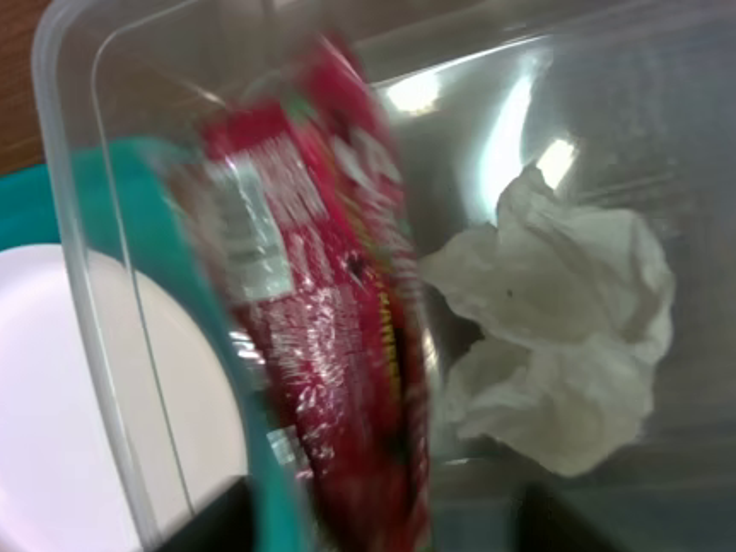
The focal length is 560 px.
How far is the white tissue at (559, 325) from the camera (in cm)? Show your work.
Physical size ≈ 8.2 cm
Edges: (421, 273), (656, 362)
Apparent size = √((656 - 421)² + (362 - 273)²) = 251 px
Distance from the camera = focal length · physical size / apparent size = 560 · 8.2 / 251 = 18.3 cm
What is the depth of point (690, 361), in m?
0.208
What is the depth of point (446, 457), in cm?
23.4
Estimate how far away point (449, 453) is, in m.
0.233
